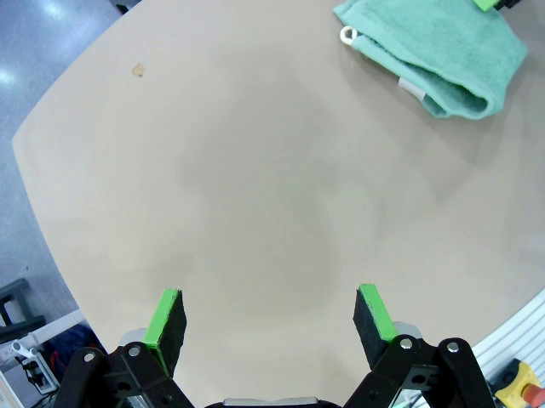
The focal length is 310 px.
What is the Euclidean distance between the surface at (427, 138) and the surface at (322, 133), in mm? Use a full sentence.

The distance of the surface at (427, 138) from the surface at (322, 133) is about 111 mm.

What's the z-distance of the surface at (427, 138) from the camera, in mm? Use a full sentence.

The surface at (427, 138) appears at a camera distance of 284 mm.

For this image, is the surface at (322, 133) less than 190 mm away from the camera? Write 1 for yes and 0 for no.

0

